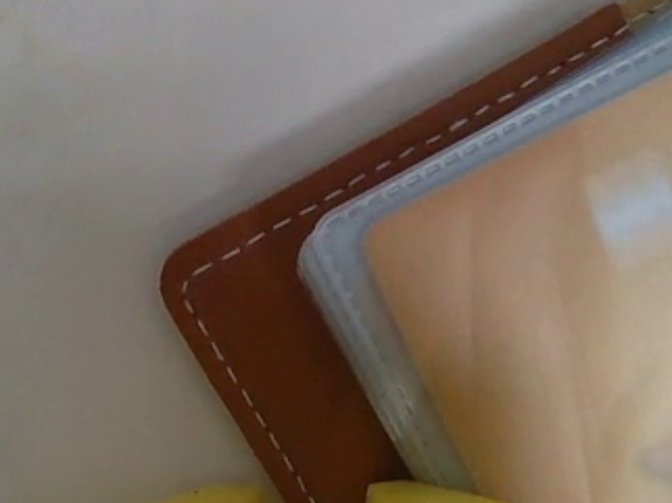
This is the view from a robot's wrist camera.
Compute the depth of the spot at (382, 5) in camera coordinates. 8.1 centimetres
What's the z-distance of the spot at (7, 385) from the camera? 8.0 centimetres
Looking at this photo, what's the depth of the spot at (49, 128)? 7.7 centimetres
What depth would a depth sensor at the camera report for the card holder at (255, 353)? 8.1 centimetres
